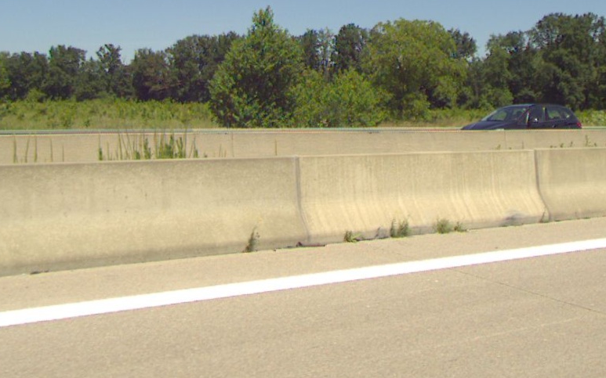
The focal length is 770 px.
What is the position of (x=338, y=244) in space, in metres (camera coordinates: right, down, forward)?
(0.31, 0.49, 7.38)

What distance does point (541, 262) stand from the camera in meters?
7.10

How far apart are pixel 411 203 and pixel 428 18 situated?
243ft

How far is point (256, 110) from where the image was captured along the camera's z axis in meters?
34.1

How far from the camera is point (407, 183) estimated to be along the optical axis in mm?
8623

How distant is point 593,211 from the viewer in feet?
32.6

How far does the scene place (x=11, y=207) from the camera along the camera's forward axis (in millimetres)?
6179

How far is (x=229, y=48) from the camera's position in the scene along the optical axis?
1329 inches

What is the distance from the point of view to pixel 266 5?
34.0m

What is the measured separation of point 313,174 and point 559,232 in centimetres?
267

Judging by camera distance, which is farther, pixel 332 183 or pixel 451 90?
pixel 451 90

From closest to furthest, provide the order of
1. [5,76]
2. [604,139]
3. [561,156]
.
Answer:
1. [561,156]
2. [604,139]
3. [5,76]

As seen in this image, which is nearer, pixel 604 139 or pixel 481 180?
pixel 481 180

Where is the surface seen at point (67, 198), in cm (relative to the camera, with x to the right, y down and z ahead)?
(-199, 8, 643)

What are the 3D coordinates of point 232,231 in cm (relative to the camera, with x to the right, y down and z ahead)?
(-65, 37, 717)

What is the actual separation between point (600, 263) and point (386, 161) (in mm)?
2343

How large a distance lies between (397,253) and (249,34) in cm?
2750

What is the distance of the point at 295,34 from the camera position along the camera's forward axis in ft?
116

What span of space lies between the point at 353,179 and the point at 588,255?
2308 millimetres

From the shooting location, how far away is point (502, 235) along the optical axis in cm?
820

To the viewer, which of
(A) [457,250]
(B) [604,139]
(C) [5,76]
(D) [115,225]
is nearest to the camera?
(D) [115,225]

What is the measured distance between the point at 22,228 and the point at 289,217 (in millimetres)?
2565

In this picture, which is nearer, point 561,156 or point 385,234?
point 385,234
